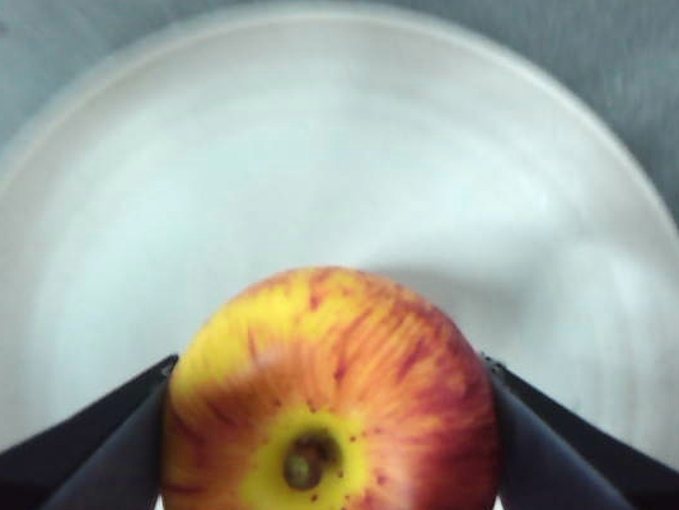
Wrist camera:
Question: camera distance: the surface at (x=249, y=118) less than the surface at (x=417, y=384)? Return a boolean.
Answer: False

Question: How far is the cream yellow plate near (x=305, y=146) to the surface at (x=340, y=491)? [cm]
Answer: 10.5cm

Question: Compared to the surface at (x=622, y=487), how much farther from the lens is the cream yellow plate near (x=305, y=146)? [cm]
Answer: 9.1cm

Question: I want to know how far the surface at (x=230, y=351) is from the camera. [cm]
Answer: 10.3cm

